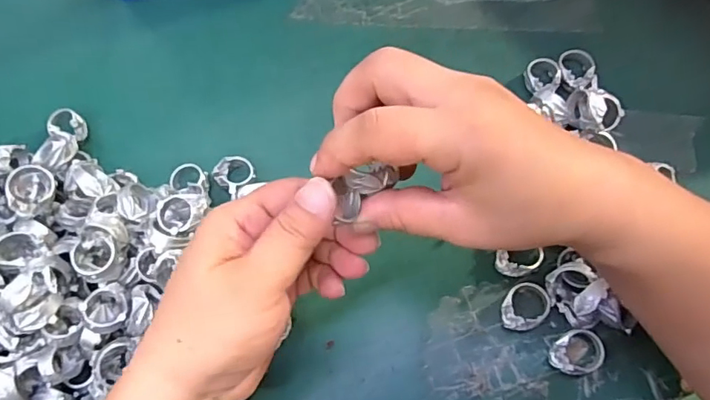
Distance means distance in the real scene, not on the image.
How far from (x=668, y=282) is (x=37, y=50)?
1.503 feet

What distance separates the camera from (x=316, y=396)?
0.300m

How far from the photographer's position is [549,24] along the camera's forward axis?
381 mm

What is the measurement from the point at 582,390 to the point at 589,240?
0.131m

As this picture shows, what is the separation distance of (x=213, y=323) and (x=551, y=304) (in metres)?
0.201

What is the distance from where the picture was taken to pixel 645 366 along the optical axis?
0.972 feet

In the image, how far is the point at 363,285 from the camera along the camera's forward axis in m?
0.318

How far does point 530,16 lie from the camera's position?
15.24 inches

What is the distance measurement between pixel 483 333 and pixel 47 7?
0.429m

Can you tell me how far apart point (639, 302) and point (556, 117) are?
0.140 meters

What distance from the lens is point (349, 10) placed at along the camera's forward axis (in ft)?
1.299

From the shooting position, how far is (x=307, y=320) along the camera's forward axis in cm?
31.2

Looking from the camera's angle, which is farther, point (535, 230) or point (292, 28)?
point (292, 28)

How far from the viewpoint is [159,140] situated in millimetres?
364

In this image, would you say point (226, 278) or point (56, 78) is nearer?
point (226, 278)

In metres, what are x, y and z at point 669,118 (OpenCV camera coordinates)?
(0.217, -0.056, 0.349)

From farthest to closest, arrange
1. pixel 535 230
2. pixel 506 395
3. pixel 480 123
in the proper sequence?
pixel 506 395
pixel 535 230
pixel 480 123

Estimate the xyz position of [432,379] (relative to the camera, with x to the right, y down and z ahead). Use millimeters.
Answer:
(46, 106, 300)

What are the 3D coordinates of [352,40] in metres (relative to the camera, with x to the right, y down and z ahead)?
(-0.002, -0.121, 0.384)

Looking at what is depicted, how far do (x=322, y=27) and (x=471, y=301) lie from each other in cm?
23.4

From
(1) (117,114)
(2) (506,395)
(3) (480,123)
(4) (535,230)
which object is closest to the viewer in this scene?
(3) (480,123)

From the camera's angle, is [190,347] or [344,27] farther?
[344,27]

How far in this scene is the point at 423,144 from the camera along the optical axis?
18.9cm
